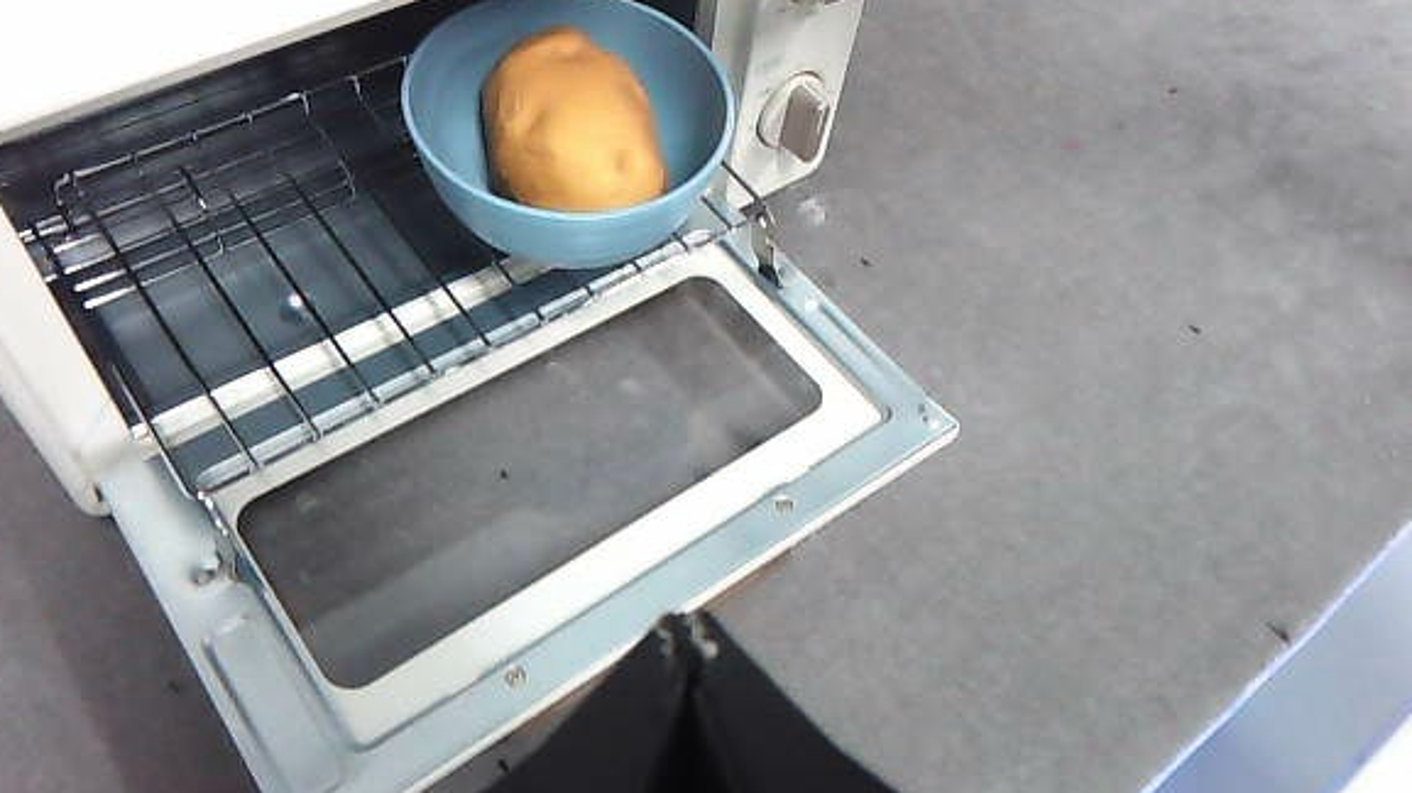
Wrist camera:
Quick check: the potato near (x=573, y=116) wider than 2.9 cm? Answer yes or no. yes
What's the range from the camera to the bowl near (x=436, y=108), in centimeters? I'd say 41.4 cm.
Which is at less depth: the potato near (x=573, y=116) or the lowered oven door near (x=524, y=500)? It's the potato.
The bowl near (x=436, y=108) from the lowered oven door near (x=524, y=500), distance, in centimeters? Looks like 16.0 cm.
